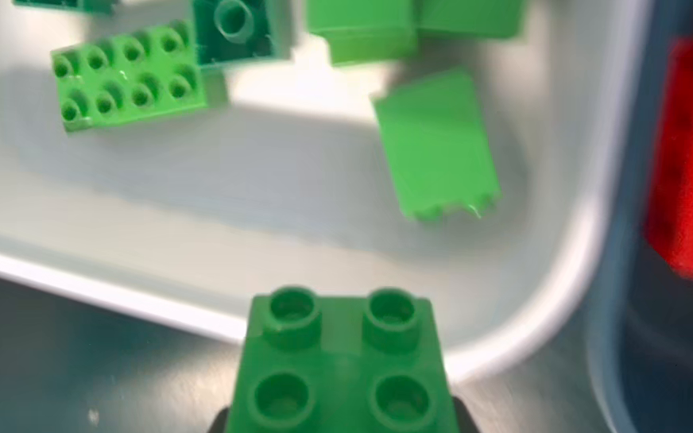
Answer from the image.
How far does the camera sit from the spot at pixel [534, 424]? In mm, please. Approximately 218 millimetres.
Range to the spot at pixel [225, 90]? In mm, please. The camera is 209 millimetres from the spot at pixel [225, 90].
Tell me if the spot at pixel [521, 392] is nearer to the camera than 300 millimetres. Yes
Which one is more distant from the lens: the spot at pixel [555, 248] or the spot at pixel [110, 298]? I think the spot at pixel [110, 298].
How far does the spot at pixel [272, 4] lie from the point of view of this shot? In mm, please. It's roughly 177 millimetres from the lens.
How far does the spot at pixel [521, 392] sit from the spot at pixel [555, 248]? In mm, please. Around 91 millimetres, point to point.
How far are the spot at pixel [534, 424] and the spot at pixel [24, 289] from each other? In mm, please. Close to 232 millimetres.
